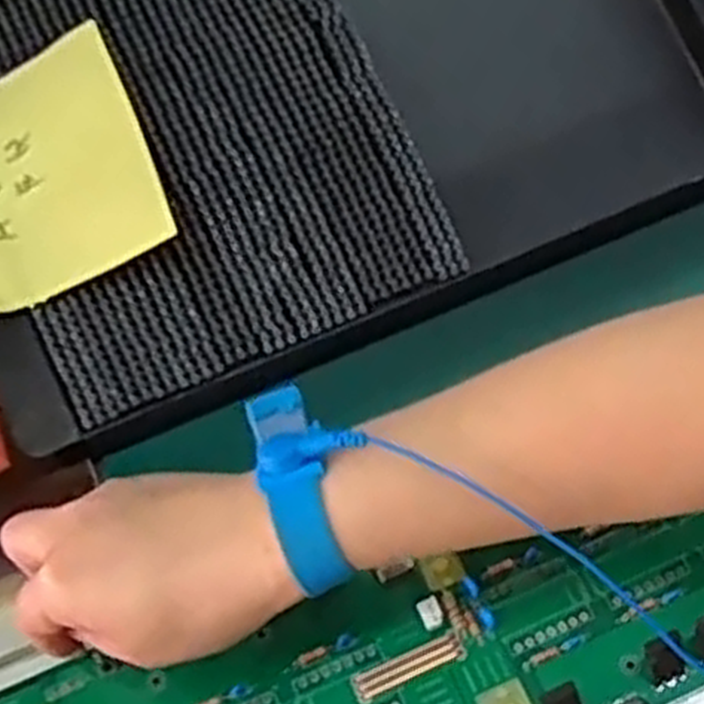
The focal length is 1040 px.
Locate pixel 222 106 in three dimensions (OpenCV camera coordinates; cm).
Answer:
(-5.3, -10.3, 50.2)

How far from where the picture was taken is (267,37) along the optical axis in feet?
1.670

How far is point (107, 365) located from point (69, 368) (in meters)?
0.016

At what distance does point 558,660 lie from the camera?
408mm

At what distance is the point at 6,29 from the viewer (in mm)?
520

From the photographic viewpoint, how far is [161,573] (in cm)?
36.2

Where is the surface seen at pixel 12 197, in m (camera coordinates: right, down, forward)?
(-0.138, -0.060, 0.489)

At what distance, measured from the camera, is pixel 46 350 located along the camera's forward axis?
0.473 m

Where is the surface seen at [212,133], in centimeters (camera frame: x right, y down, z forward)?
(-5.7, -9.1, 49.8)

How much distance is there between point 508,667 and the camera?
41.0cm

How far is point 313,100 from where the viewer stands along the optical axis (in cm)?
50.1

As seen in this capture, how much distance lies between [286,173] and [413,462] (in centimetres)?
19.4

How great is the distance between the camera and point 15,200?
0.489m

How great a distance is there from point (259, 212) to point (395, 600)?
180 millimetres

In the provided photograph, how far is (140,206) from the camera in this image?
0.469 metres

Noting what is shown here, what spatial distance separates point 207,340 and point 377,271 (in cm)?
7.8

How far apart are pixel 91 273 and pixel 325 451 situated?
16.8cm
